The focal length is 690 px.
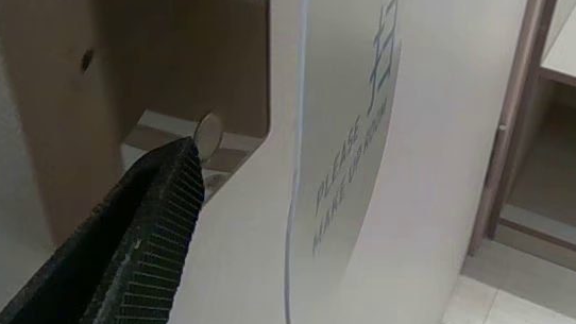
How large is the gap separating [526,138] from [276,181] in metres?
1.058

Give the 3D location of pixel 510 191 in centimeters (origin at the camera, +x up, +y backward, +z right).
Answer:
(-6.0, -134.5, 45.1)

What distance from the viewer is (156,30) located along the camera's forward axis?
0.153 metres

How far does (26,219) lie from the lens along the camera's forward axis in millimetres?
169

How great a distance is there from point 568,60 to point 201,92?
1113 mm

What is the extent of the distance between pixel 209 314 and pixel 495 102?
80.5cm

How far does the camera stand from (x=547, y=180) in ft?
4.619

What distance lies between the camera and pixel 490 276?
126.8cm

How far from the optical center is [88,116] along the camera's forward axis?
149mm

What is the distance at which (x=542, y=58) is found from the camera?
1.108 metres

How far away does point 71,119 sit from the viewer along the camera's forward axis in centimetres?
15.2

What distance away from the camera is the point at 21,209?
0.167 m

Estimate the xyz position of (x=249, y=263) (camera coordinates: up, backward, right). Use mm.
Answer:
(-50, -345, -18)

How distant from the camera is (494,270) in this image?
50.46 inches

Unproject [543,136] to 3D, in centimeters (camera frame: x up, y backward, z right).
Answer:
(6.0, -151.3, 58.6)
